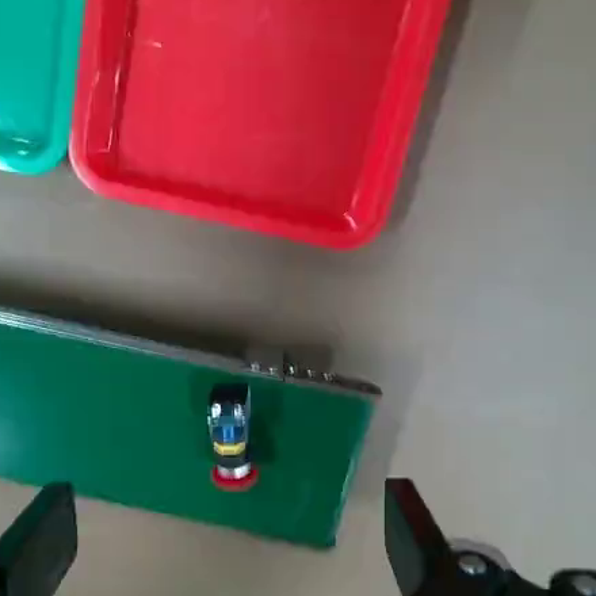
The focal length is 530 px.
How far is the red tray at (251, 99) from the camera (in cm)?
41.3
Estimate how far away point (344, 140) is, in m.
0.437
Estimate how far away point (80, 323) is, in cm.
49.5
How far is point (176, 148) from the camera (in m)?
0.446
